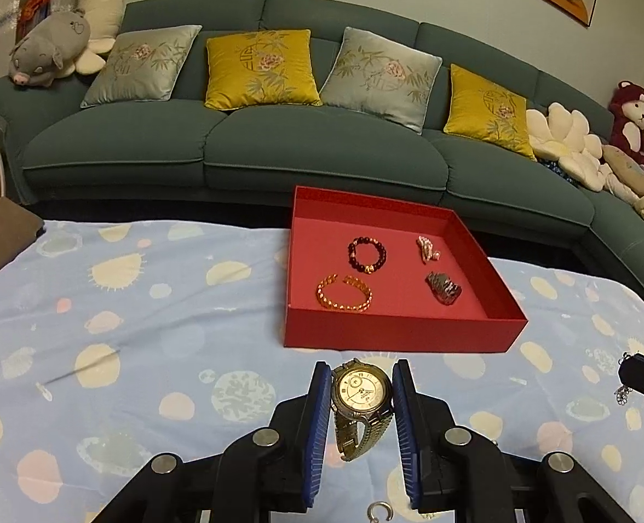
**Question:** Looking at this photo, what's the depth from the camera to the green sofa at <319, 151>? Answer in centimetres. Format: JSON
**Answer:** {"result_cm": 89}

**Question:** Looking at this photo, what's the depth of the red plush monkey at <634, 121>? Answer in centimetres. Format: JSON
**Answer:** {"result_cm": 131}

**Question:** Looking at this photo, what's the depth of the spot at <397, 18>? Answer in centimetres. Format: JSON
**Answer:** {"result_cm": 124}

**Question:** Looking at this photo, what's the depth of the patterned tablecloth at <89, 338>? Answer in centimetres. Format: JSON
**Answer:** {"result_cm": 26}

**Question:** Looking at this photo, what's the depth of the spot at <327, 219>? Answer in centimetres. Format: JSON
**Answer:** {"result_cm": 48}

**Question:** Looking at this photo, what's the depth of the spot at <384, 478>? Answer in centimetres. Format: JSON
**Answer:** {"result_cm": 20}

